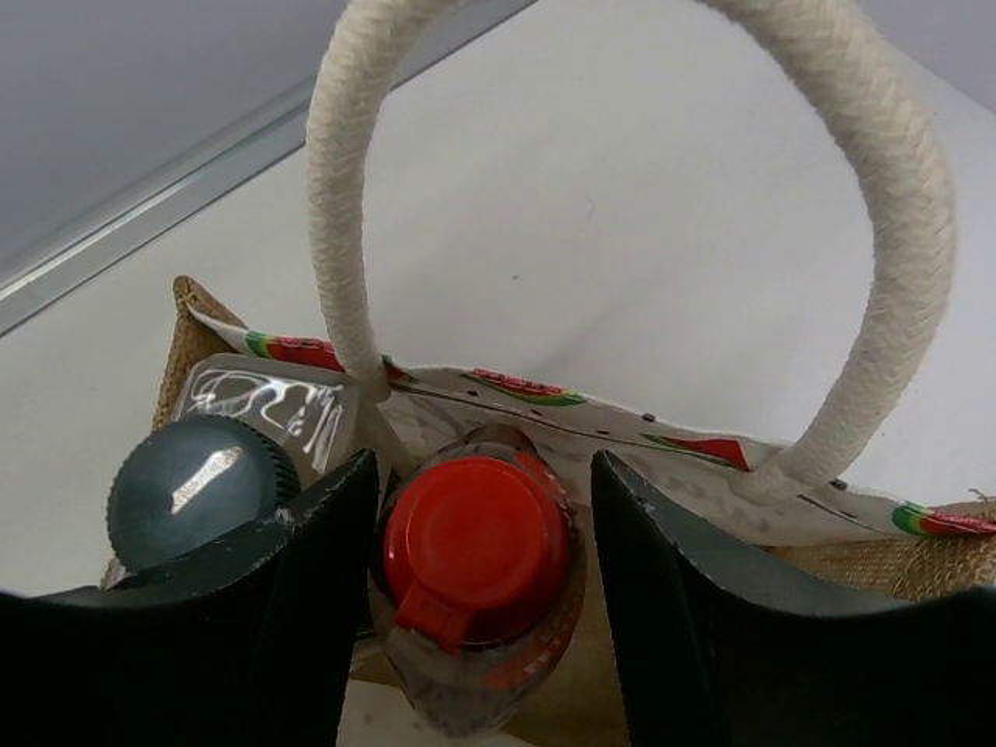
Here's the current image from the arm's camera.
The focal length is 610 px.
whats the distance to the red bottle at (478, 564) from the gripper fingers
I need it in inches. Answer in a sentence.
I estimate 1.8 inches.
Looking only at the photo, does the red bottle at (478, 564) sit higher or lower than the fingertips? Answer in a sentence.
In the photo, the red bottle at (478, 564) appears lower than the fingertips.
